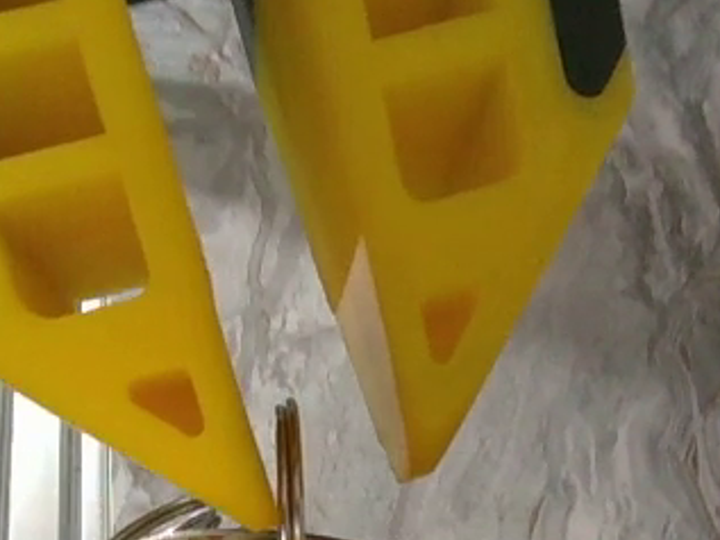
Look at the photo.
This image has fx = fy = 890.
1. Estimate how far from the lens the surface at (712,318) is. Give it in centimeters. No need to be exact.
I'd estimate 45 cm.
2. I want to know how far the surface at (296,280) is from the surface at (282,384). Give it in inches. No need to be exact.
That's roughly 2 in.
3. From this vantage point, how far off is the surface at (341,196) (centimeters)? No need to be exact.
Depth: 8 cm.
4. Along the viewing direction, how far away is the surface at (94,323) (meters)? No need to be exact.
About 0.07 m.
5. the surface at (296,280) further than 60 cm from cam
No
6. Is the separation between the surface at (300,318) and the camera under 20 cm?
No
